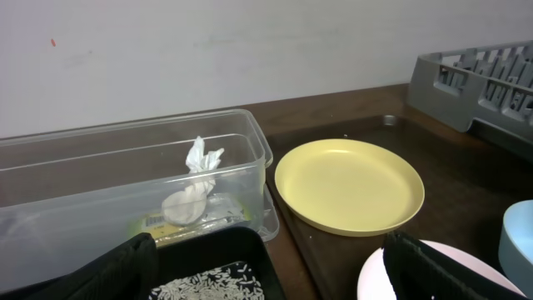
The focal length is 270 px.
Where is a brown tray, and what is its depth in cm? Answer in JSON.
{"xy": [476, 178], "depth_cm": 36.8}
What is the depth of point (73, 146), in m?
0.31
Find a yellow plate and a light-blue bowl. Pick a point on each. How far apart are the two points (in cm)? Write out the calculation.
Yellow plate: at (351, 187), depth ≈ 35.8 cm
Light-blue bowl: at (515, 253), depth ≈ 21.3 cm
Gap in the image plane ≈ 9.3 cm
Depth gap = 35.8 − 21.3 = 14.5 cm
Total distance = √(gap in the image plane² + depth gap²) = √(9.3² + 14.5²) = 17.2 cm
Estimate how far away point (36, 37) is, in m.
0.46
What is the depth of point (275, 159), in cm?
41.7
